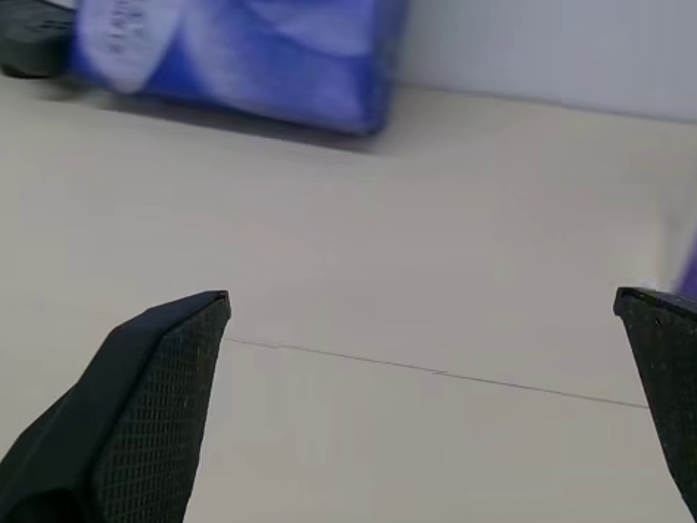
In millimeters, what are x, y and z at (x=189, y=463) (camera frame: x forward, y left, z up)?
(84, 23, -29)

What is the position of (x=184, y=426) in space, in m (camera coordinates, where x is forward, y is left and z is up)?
(0.083, 0.023, -0.023)

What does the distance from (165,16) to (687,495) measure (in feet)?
1.457

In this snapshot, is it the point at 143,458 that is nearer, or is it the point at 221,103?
the point at 143,458

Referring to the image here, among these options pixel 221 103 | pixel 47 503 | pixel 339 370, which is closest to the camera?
pixel 47 503

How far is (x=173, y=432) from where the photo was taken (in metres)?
0.078

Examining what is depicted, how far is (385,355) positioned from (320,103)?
8.91 inches

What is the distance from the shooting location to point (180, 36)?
425 mm

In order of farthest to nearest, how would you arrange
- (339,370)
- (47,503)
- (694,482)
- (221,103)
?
(221,103) > (339,370) > (694,482) > (47,503)

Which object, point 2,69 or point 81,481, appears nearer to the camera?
point 81,481

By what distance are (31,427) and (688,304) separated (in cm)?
9.0

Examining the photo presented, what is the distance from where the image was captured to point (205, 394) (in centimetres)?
9.3

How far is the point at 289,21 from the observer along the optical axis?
0.408 metres

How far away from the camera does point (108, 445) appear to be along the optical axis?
0.203 ft

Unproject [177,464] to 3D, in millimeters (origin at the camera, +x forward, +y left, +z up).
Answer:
(79, 23, -27)

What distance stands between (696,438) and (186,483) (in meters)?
0.071

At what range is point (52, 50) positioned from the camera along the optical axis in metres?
0.461

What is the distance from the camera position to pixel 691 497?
80mm

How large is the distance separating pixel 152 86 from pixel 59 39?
0.324 feet

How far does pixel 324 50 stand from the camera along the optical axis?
0.405m

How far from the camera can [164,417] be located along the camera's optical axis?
0.245 ft

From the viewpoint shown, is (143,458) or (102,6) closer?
(143,458)
